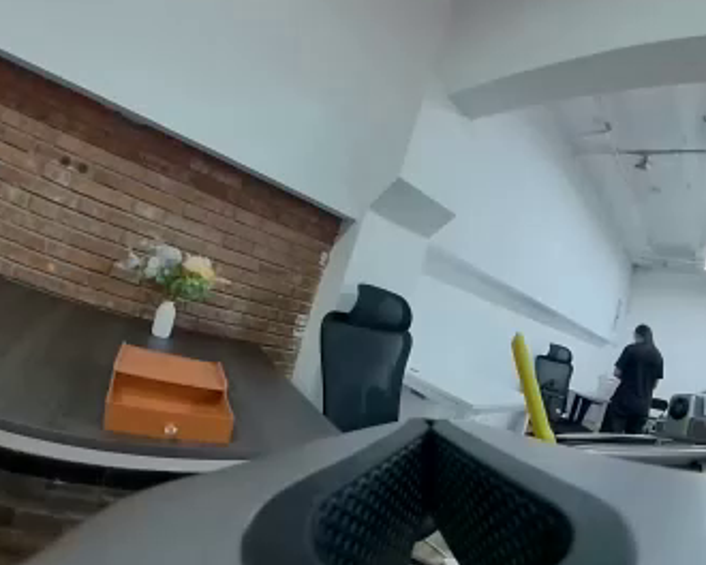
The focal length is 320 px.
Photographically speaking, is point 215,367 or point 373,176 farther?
point 373,176

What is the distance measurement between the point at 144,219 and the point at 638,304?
6570 millimetres

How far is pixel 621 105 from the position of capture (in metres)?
1.851

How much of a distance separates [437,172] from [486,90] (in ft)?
1.490

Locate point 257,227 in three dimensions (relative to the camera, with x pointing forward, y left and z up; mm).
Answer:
(1352, 400, 224)

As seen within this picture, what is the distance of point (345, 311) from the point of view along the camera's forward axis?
1.416 meters

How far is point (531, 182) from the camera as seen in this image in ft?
7.338

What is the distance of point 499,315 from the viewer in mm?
2436

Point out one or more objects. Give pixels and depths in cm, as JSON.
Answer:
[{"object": "orange box", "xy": [167, 392], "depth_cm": 65.7}]

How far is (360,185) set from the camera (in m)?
1.413

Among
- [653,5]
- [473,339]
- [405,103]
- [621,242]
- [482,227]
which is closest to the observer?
[653,5]

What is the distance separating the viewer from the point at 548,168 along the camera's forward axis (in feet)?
7.771

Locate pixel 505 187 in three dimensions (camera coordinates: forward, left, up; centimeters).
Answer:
(206.2, -106.9, 68.7)

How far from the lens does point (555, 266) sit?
2638 millimetres

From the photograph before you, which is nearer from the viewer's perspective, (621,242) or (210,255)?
(210,255)

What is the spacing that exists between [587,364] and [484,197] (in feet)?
12.334

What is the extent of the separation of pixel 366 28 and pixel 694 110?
2578 mm

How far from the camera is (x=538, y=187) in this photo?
7.534ft
